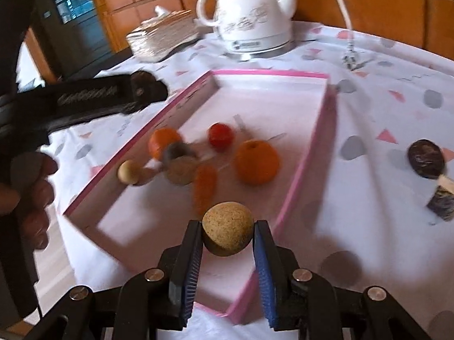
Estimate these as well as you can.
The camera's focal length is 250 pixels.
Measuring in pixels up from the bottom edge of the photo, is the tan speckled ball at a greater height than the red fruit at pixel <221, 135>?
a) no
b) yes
a)
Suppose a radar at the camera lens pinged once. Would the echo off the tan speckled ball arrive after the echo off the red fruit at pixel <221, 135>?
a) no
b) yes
a)
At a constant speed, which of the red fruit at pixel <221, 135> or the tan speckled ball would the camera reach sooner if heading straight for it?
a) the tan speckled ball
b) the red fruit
a)
